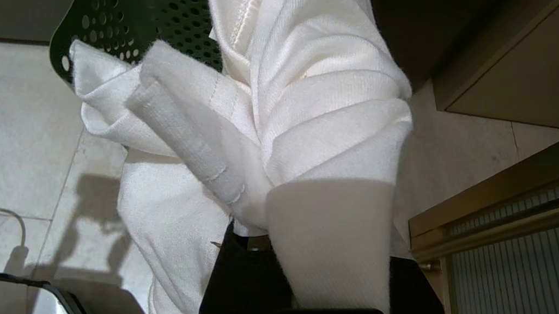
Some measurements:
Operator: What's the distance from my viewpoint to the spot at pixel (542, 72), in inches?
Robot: About 27.8 inches.
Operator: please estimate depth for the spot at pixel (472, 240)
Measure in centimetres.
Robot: About 43.9 centimetres.
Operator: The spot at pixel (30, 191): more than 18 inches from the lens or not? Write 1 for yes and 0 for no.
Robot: 1
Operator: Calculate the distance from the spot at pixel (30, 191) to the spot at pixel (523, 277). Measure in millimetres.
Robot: About 810 millimetres.
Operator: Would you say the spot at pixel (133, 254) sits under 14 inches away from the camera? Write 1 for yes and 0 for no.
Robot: 0
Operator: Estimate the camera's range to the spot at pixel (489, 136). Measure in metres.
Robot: About 0.850 metres.
